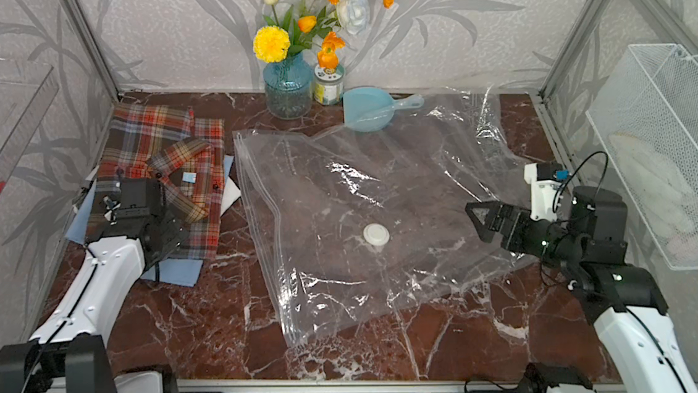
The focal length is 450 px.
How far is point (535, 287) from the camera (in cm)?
89.7
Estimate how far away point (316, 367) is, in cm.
80.6
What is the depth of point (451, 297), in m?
0.887
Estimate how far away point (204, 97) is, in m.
1.233
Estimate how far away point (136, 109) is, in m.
0.959
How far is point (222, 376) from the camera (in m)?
0.797
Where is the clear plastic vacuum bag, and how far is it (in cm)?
(357, 234), 96.3 cm
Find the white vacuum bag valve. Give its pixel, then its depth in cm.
(375, 233), 94.9 cm
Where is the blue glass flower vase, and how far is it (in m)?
(288, 80), 1.111 m
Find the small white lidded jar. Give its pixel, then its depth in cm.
(327, 83), 116.2 cm
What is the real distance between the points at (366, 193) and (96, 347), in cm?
66.9
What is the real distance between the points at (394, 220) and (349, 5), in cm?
46.5
